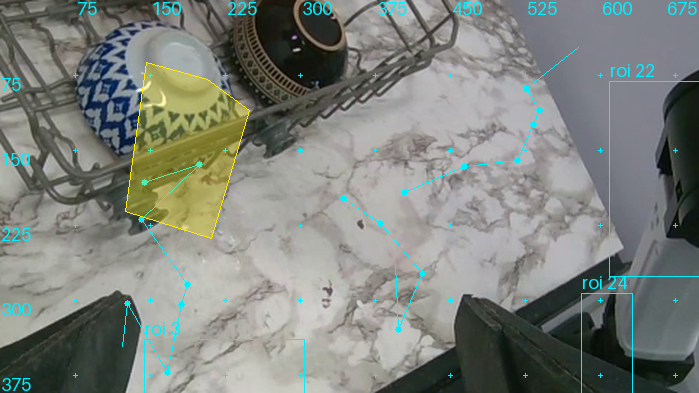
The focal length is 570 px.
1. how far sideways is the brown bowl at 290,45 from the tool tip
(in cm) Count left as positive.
1.8
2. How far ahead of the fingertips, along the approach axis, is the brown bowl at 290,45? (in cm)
34.0
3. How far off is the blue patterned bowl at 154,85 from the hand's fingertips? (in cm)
28.3
